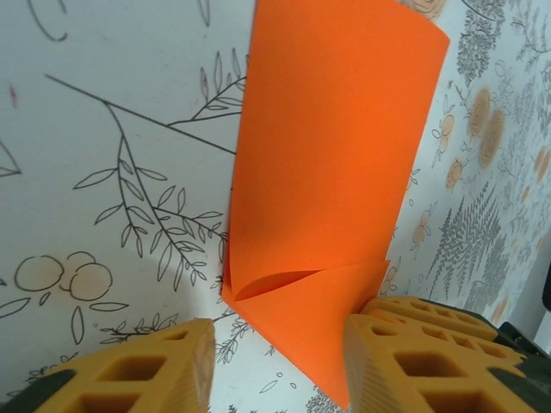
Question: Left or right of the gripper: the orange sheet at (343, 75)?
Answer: right

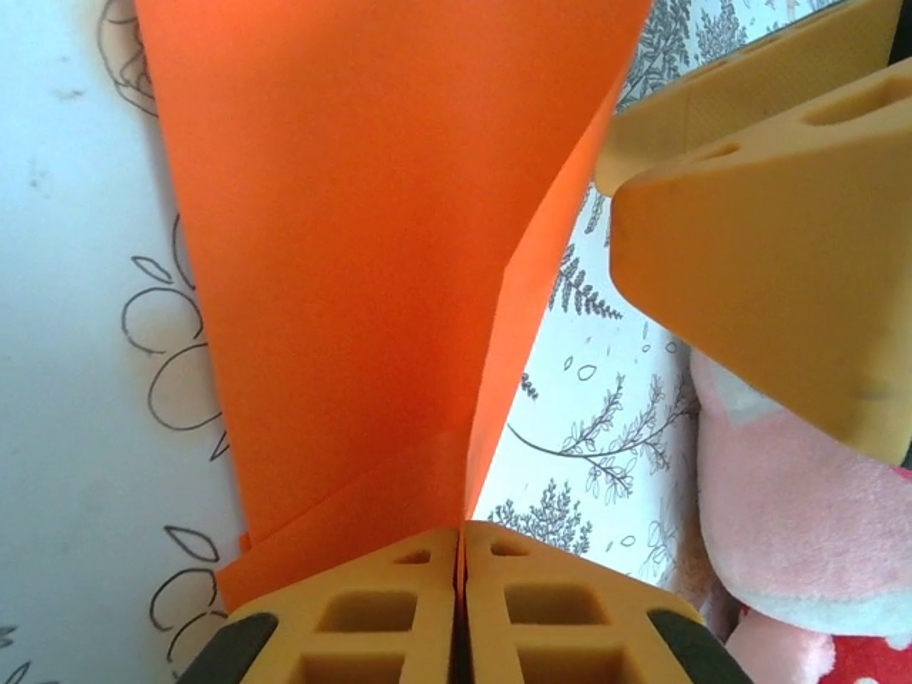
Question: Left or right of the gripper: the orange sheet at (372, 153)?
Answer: left

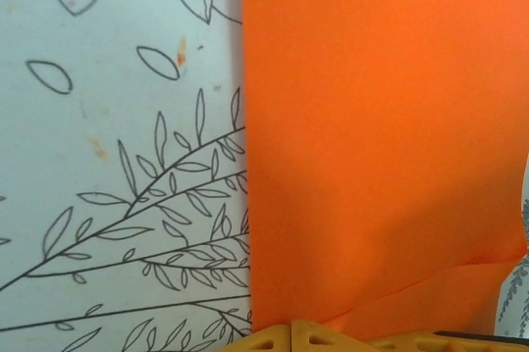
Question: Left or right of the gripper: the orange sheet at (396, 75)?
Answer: right

